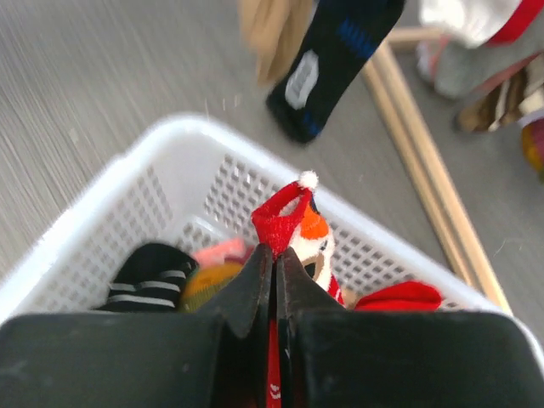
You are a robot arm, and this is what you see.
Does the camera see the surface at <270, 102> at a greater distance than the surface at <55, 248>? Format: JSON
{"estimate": true}
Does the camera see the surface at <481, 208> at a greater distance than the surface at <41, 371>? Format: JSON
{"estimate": true}
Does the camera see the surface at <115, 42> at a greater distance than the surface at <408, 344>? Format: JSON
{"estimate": true}
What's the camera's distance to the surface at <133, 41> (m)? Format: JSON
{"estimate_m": 0.395}
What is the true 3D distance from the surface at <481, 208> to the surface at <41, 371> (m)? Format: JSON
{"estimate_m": 0.501}
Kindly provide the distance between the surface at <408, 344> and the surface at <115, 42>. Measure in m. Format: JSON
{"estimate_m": 0.438}
